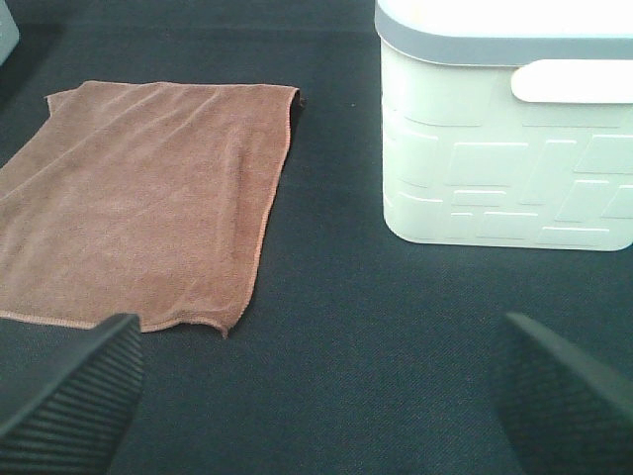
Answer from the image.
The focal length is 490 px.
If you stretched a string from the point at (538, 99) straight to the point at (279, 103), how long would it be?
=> 13.1 in.
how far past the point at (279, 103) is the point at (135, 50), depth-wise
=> 3.3 in.
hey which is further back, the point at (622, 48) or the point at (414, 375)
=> The point at (414, 375).
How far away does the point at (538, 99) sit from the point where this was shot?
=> 11.0 in.
